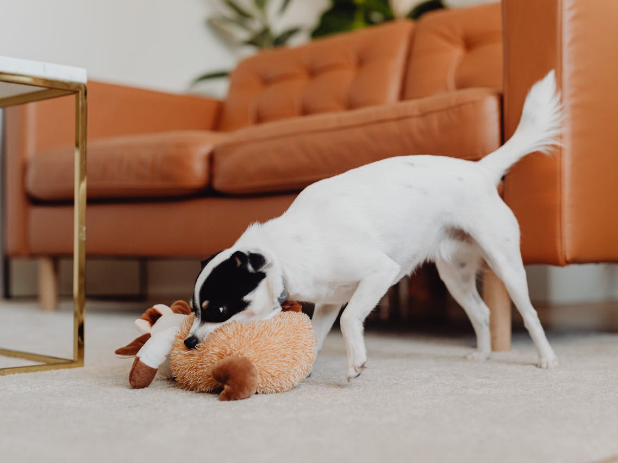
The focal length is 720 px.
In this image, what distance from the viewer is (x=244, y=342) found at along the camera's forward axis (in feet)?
3.83

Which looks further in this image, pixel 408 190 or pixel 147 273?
pixel 147 273

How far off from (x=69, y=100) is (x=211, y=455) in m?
2.30

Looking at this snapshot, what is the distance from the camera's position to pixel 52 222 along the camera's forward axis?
2585 millimetres

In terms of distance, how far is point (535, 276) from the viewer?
3.40m

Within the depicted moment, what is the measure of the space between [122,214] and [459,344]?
121 centimetres

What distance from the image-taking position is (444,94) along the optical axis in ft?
5.58

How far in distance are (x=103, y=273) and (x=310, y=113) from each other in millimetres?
1457

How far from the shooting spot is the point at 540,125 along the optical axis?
4.91ft

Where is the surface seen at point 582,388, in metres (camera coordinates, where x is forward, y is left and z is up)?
(1.17, -0.44, -0.25)

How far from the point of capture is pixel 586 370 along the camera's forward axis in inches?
53.7

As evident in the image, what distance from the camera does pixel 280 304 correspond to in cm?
128

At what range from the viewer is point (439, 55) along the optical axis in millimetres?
2556

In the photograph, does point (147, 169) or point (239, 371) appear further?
point (147, 169)

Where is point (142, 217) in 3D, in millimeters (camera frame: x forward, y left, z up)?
(2361, 542, 46)

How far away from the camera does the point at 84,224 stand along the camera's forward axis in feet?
4.68

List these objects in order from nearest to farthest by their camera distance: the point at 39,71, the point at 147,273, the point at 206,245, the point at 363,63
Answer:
the point at 39,71 → the point at 206,245 → the point at 363,63 → the point at 147,273

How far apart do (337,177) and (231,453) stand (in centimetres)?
76

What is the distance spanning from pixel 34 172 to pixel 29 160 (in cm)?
8

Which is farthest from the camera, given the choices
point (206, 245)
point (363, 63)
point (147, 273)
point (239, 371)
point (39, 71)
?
point (147, 273)

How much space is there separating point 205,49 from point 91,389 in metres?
3.08

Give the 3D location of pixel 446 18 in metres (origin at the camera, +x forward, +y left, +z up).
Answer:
(2.62, -0.50, 0.77)

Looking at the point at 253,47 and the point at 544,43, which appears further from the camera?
the point at 253,47
